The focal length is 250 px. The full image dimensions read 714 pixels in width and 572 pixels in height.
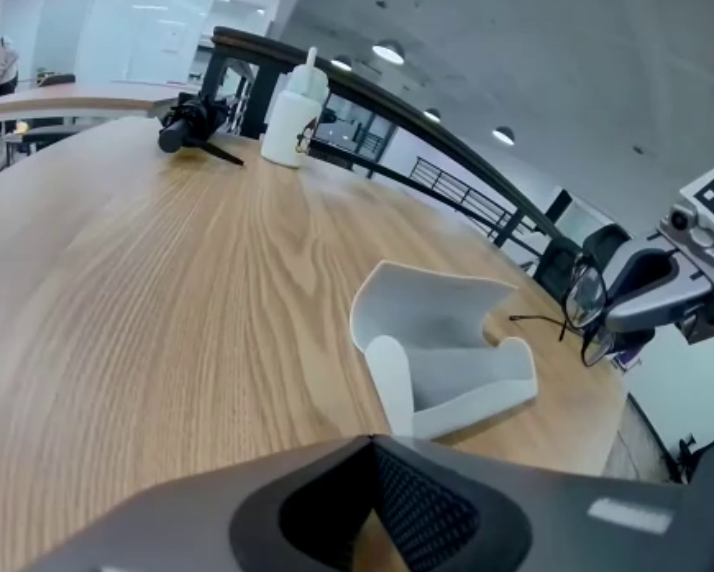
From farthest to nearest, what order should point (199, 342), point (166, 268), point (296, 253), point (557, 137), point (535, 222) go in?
point (557, 137) → point (535, 222) → point (296, 253) → point (166, 268) → point (199, 342)

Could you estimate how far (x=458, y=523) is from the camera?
44 millimetres

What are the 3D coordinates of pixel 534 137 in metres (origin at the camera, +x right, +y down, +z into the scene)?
(3.640, -3.225, 4.125)

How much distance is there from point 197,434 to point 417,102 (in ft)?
24.324

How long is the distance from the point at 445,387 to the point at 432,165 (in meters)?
6.824

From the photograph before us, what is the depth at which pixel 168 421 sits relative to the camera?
0.079 metres

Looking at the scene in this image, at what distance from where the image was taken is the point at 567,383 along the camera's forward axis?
251 millimetres

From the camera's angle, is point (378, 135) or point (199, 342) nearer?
point (199, 342)

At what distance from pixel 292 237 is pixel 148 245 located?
0.413 ft

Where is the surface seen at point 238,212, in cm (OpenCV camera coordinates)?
(-11.8, -7.5, 23.5)

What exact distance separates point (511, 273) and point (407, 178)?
0.575 metres

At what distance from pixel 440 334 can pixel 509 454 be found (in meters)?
0.107

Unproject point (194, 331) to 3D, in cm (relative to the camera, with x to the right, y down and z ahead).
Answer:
(-8.7, 2.3, 11.8)

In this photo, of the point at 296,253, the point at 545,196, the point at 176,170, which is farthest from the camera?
the point at 545,196

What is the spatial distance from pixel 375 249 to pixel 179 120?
367 mm

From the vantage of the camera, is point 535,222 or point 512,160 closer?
point 535,222

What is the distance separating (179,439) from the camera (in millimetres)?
76

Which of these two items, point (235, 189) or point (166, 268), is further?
point (235, 189)

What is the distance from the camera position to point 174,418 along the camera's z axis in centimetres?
8.1

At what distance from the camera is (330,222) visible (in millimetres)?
308

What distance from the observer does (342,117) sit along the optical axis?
5.058m

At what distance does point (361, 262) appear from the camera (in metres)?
0.258

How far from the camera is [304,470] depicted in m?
0.067
